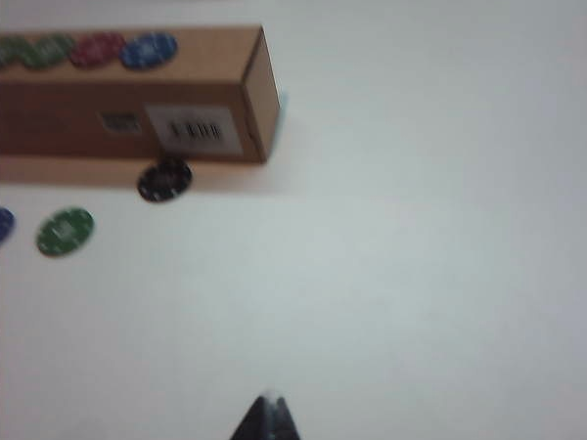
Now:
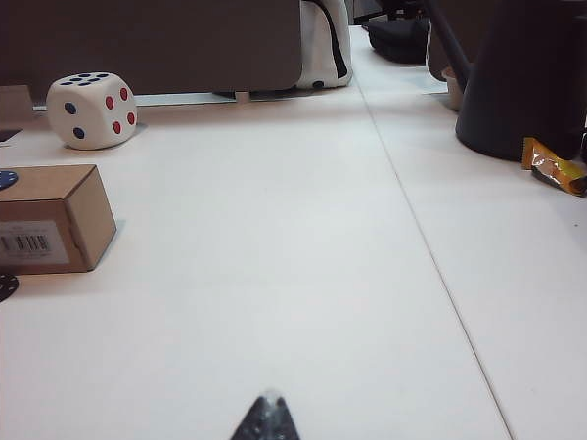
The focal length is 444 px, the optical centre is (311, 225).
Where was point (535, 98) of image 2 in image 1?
out of view
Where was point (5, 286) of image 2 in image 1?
[178, 177]
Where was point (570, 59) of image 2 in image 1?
out of view
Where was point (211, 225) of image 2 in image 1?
[391, 107]
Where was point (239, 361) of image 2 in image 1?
[459, 304]
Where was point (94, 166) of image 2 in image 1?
[260, 29]
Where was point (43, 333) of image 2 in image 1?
[232, 240]
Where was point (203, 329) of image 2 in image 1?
[408, 255]
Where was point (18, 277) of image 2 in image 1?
[190, 165]
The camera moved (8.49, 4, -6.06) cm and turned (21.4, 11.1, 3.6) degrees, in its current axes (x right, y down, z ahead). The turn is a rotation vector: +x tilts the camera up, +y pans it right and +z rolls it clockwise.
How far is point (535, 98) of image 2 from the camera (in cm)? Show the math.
Match in image 1: out of view, so can't triangulate
Depth by eye: about 47.8 cm
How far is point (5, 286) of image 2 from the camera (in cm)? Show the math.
Match in image 1: (178, 177)
Lens distortion: small
With the camera's turn undone = (178, 177) rotated by (-21.4, -11.1, -3.6) degrees = (72, 362)
Parallax in y = 362 - 286 = 76 px
Pixels from centre = 362 - 225 = 137 px
Depth = (focal length * move down - pixels from centre * move ahead) / parallax = (444 * 4 - 137 * (-6.06)) / 76 = (1776 - (-830.22)) / 76 = 2606.22 / 76 = 34.3 cm
